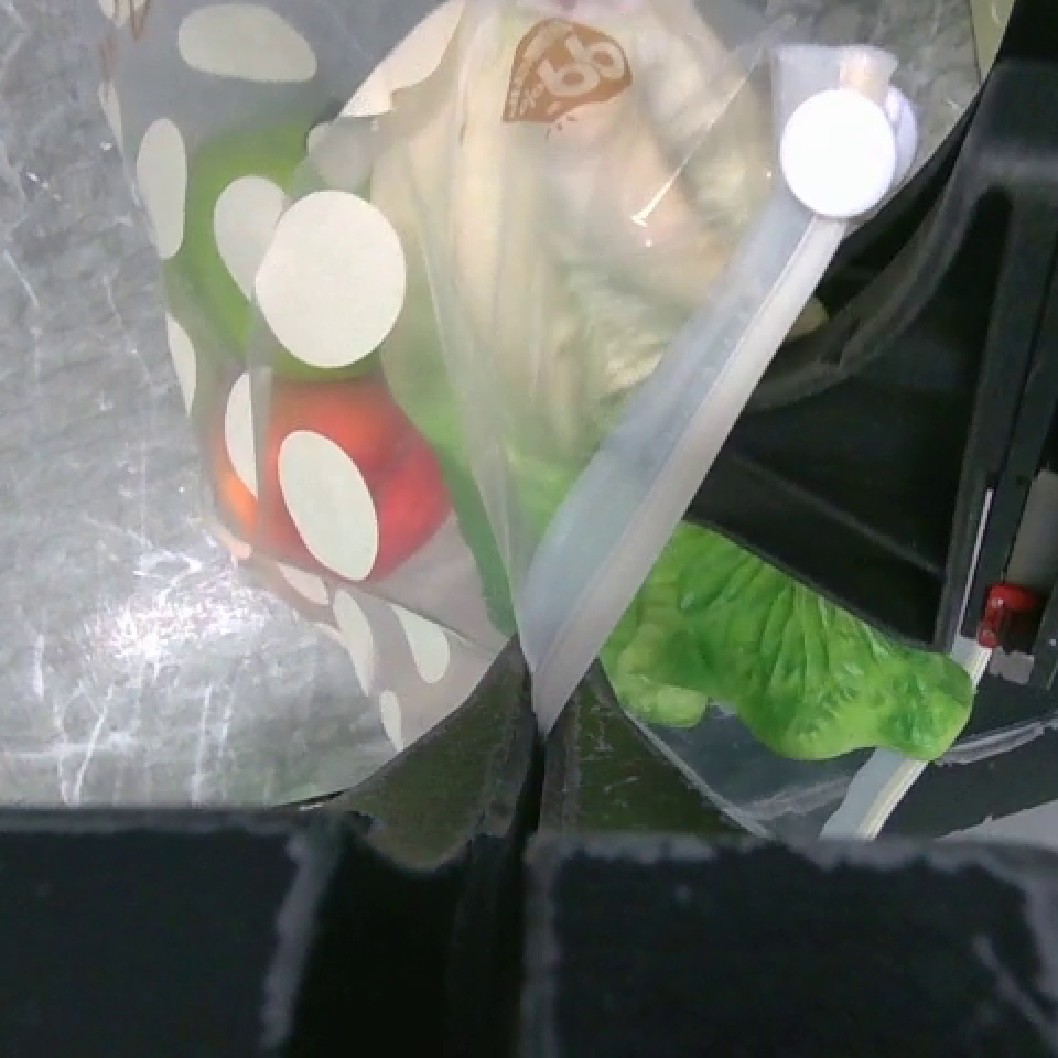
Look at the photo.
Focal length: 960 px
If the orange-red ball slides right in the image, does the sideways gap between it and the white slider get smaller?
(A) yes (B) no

A

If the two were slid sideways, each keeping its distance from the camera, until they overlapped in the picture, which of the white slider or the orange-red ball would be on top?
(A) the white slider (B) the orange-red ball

A

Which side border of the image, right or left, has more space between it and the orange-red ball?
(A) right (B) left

A

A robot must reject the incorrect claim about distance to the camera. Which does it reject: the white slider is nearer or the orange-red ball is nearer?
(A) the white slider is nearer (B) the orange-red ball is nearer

B

